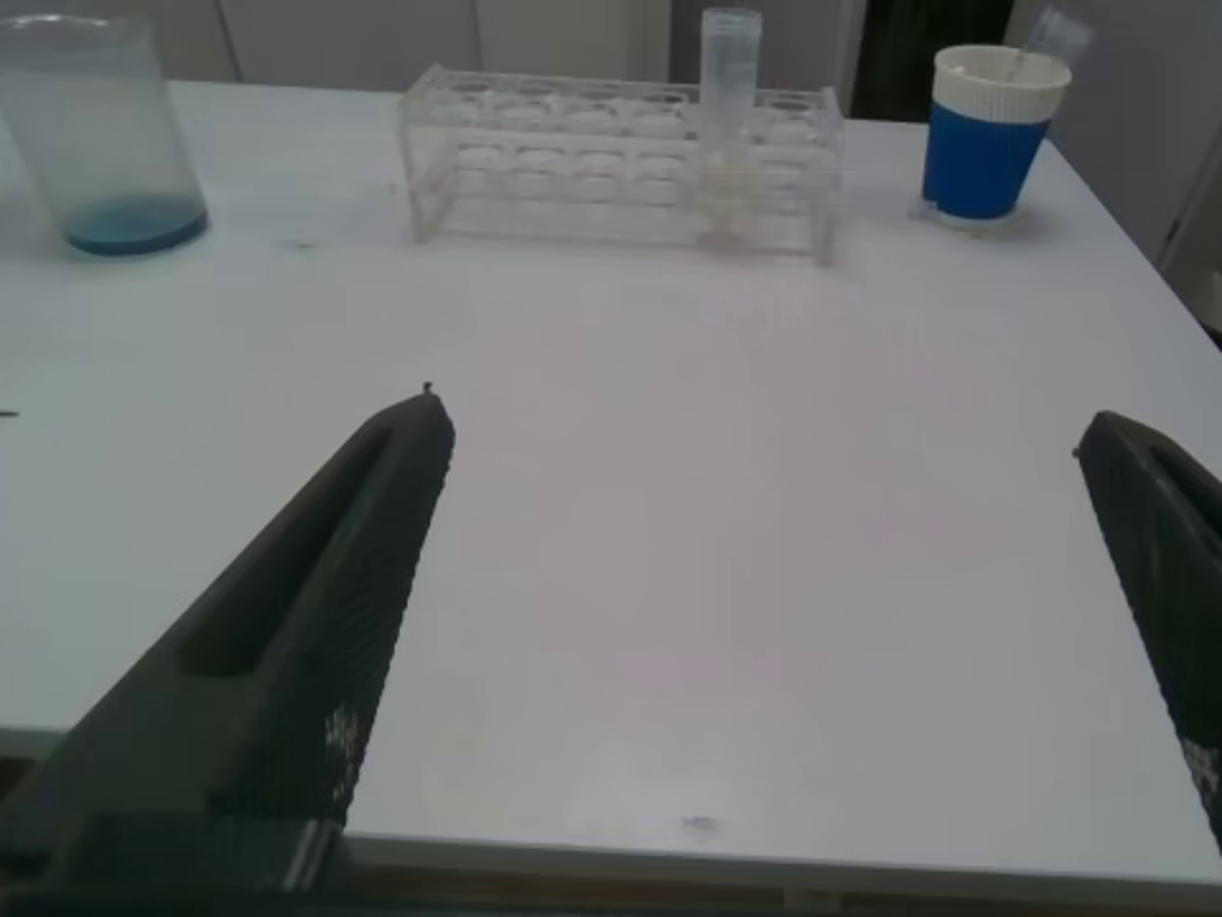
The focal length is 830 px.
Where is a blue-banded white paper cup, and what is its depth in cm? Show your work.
Pixel: (999, 85)
Opposite edges: (931, 131), (1040, 141)
Span in the image = sqrt((1040 - 931)^2 + (141 - 131)^2) = 109 px
Physical span: about 6.3 cm
Distance from the camera = focal length * physical span / span in the image = 830 * 6.3 / 109 = 48.0 cm
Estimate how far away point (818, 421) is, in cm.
36.4
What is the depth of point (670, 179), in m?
0.476
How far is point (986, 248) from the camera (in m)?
0.499
